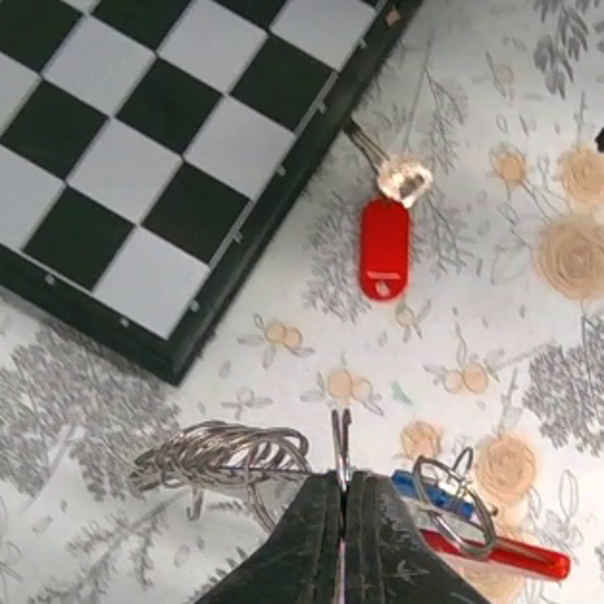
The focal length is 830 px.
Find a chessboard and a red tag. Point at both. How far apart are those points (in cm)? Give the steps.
Chessboard: pixel (66, 85), depth: about 35.5 cm
Red tag: pixel (383, 227), depth: about 37.5 cm
Offset across the image: about 14.9 cm
Depth offset = 37.5 - 35.5 = 2.0 cm
Distance = sqrt(offset across the image^2 + depth offset^2) = sqrt(14.9^2 + 2.0^2) = 15.0 cm
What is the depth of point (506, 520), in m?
0.36
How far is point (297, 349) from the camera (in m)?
0.37
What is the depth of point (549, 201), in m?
0.39
